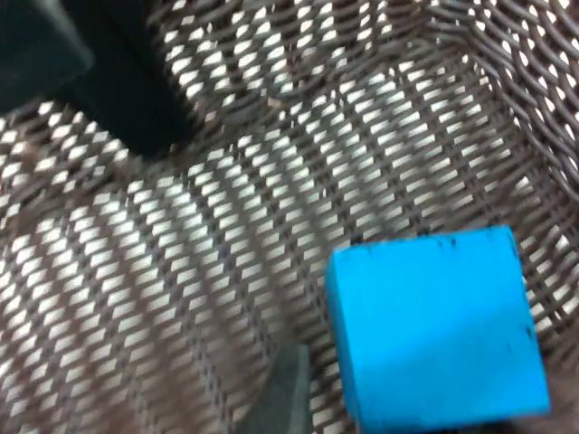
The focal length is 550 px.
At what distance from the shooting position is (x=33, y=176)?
0.702 feet

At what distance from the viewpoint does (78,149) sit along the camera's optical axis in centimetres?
21.2

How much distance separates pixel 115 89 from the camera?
177 millimetres

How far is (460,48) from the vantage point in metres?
0.235

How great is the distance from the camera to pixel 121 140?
0.655ft

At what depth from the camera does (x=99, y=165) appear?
0.718 ft

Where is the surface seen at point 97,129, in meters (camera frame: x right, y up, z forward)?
(-0.071, 0.039, 0.208)

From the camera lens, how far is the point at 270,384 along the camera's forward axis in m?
0.094

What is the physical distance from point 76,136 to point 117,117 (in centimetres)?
3.0

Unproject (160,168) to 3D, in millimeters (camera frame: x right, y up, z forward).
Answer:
(-53, 27, 228)

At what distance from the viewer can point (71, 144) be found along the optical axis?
210mm

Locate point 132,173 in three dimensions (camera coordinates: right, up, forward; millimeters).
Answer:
(-64, 24, 226)

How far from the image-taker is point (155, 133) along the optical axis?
20.4 centimetres
